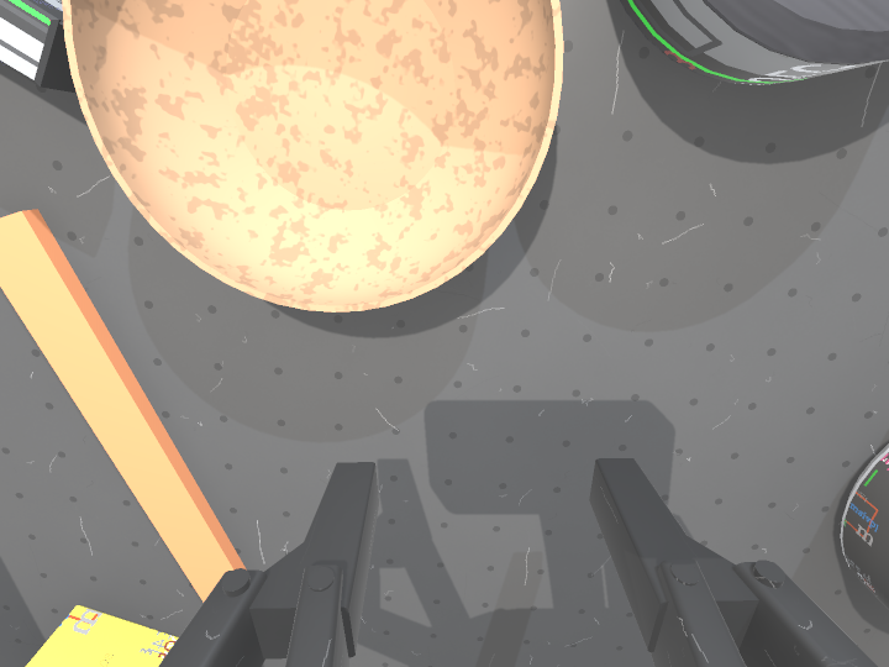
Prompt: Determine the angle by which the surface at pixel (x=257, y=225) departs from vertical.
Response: 52 deg.

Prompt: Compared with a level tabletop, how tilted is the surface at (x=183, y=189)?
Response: 52 deg.

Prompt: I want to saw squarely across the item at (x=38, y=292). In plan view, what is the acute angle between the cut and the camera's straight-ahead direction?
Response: 74 deg.

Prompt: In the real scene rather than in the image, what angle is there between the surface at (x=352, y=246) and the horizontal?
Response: 35 deg.

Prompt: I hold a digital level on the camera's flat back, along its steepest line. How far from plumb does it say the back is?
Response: 69 deg.

